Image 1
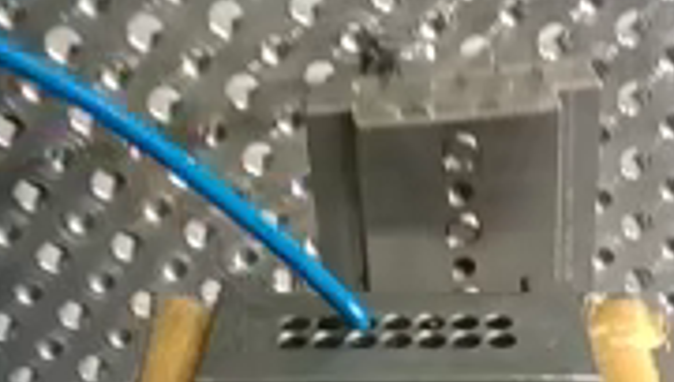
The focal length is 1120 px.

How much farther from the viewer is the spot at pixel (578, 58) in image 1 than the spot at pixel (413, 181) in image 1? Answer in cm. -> 13.4 centimeters
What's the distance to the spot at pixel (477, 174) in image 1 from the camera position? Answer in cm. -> 17.7 centimeters
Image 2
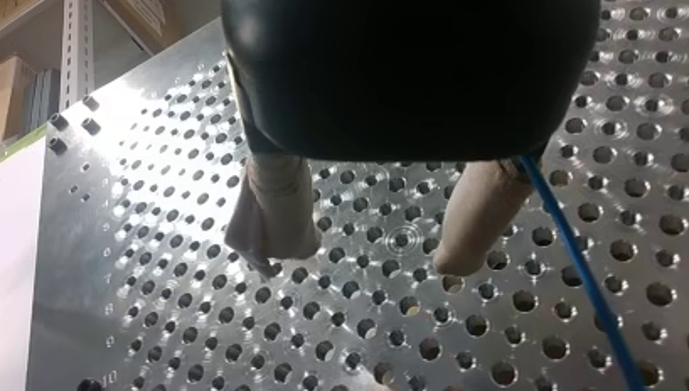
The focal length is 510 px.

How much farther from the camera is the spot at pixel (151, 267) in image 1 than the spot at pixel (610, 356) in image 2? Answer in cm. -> 16.9 centimeters
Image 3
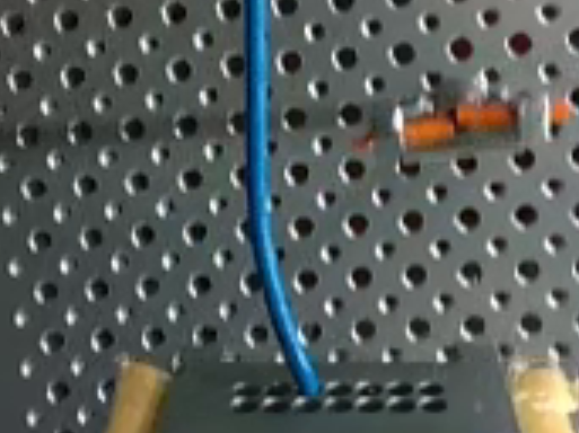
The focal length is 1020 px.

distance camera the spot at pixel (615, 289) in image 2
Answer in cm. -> 18.2 centimeters
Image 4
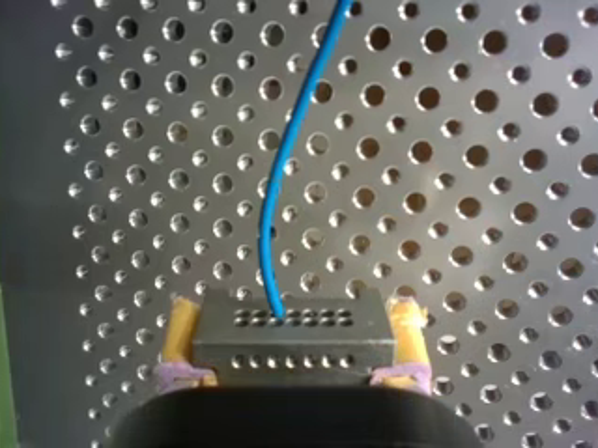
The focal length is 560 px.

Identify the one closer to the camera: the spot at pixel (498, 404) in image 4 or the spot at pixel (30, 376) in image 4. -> the spot at pixel (498, 404) in image 4
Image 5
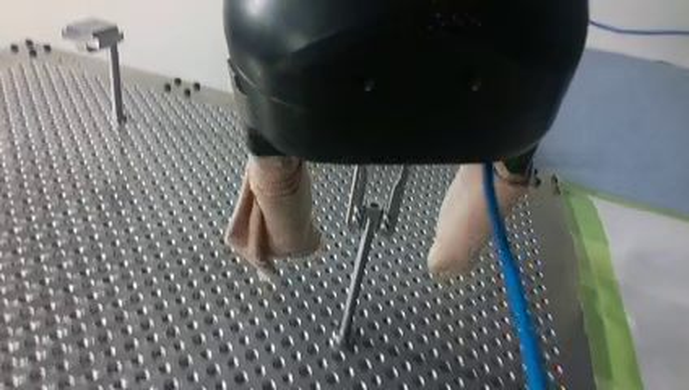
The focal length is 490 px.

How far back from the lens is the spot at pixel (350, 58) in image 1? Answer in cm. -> 30.5 centimeters
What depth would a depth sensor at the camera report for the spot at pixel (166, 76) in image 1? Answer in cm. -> 30.4 centimeters
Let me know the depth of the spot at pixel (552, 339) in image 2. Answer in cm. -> 17.8 centimeters
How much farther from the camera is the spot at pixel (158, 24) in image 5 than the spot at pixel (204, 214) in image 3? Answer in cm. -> 79.4 centimeters
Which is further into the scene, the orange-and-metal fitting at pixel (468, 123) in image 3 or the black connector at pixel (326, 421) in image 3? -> the orange-and-metal fitting
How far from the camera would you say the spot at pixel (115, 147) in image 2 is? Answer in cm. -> 35.3 centimeters
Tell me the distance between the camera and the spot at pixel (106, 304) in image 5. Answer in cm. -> 37.5 centimeters
